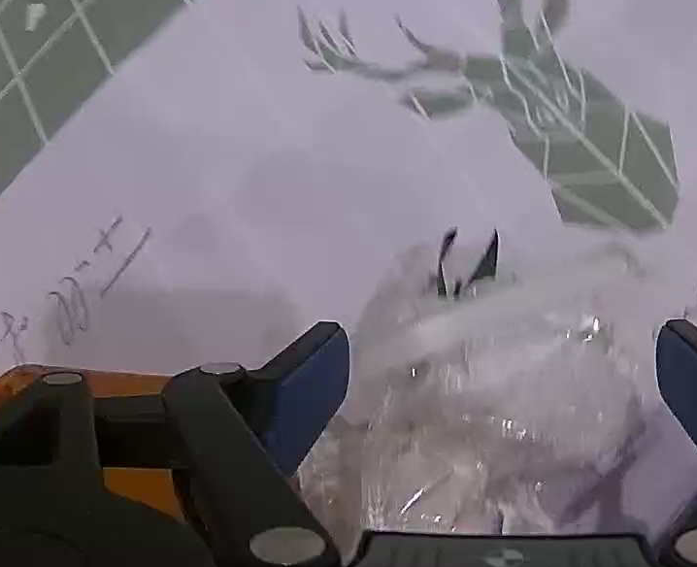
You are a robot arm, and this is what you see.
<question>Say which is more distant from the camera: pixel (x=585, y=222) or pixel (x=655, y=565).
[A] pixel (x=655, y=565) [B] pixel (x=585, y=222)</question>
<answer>[B]</answer>
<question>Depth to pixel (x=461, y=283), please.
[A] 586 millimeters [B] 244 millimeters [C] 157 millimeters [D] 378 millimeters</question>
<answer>[B]</answer>
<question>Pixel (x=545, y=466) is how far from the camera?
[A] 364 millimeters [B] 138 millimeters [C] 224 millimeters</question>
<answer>[C]</answer>
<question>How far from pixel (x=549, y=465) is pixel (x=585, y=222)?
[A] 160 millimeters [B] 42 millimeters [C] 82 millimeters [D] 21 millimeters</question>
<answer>[C]</answer>
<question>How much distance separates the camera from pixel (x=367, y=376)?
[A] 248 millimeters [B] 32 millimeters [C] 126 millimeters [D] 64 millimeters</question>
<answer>[A]</answer>
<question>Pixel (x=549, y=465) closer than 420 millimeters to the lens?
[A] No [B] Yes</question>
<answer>[B]</answer>
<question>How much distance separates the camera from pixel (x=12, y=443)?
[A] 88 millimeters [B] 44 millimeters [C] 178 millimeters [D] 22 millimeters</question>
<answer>[A]</answer>
